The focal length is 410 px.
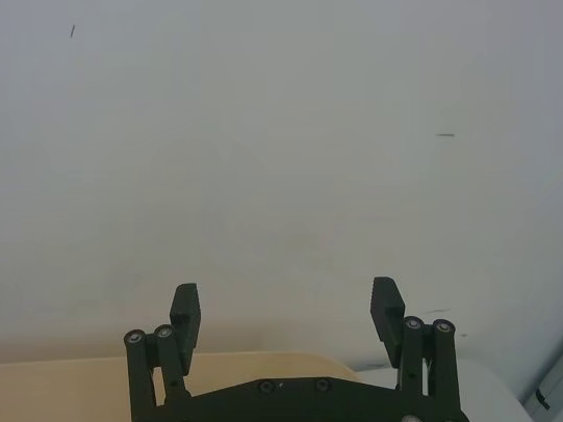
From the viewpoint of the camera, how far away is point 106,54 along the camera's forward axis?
0.190m

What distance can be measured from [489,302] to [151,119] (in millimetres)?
332

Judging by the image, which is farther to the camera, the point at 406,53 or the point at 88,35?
the point at 406,53

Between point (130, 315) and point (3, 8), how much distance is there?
0.634ft

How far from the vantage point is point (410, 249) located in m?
0.313

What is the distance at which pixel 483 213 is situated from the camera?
31.1 cm

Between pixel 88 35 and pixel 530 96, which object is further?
pixel 530 96

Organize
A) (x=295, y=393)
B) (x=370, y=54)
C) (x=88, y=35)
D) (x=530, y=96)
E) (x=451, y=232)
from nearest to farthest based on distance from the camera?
(x=295, y=393) → (x=88, y=35) → (x=370, y=54) → (x=530, y=96) → (x=451, y=232)

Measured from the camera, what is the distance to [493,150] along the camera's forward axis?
28.1 cm

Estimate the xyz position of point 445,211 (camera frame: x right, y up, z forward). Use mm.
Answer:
(120, 0, 301)

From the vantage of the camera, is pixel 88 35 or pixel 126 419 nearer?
pixel 88 35

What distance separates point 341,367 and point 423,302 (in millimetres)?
105

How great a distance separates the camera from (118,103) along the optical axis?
20.4cm

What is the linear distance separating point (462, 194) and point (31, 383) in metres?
0.322

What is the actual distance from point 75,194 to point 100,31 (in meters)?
0.089

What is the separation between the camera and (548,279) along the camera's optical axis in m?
0.374

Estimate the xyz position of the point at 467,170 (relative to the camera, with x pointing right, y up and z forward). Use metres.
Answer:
(0.128, 0.028, 0.285)

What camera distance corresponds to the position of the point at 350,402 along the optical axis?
10.9 centimetres

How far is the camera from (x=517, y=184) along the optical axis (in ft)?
0.989

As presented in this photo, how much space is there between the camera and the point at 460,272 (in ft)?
1.122

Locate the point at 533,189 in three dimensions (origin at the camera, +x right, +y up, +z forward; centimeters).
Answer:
(18.8, 1.6, 30.8)

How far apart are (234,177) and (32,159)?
10.7 cm

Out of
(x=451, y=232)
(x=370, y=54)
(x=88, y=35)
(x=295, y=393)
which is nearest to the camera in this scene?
(x=295, y=393)
